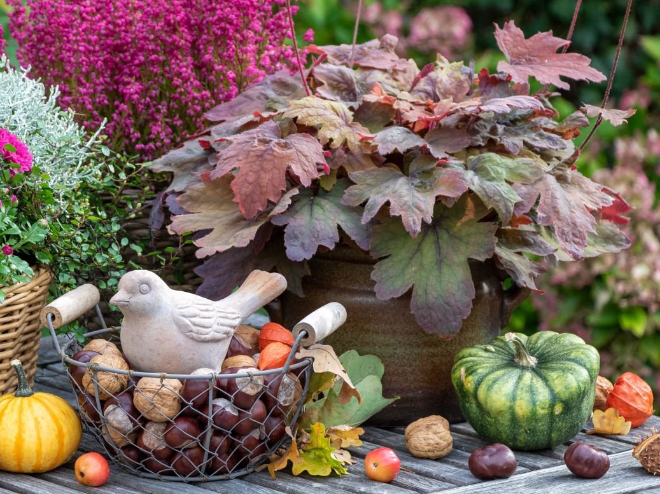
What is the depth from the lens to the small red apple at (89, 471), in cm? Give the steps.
Edge pixels: (74, 469), (109, 469)
Actual size across the view ≈ 2.9 cm
Apparent size = 109 - 74 = 35 px
Focal length ≈ 2880 px
Depth = focal length × actual size / apparent size = 2880 × 2.9 / 35 = 238.6 cm
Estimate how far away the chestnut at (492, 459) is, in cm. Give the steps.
Edge pixels: (468, 461), (517, 461)
Actual size across the view ≈ 4.1 cm
Apparent size = 517 - 468 = 49 px
Depth = focal length × actual size / apparent size = 2880 × 4.1 / 49 = 241.0 cm
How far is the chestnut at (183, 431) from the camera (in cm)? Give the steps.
Edge pixels: (164, 432), (201, 432)
Actual size across the view ≈ 3.1 cm
Apparent size = 201 - 164 = 37 px
Depth = focal length × actual size / apparent size = 2880 × 3.1 / 37 = 241.3 cm
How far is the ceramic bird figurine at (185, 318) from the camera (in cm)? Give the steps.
Edge pixels: (112, 296), (279, 295)
Actual size across the view ≈ 13.8 cm
Apparent size = √((279 - 112)² + (296 - 295)²) = 167 px
Depth = focal length × actual size / apparent size = 2880 × 13.8 / 167 = 238.0 cm
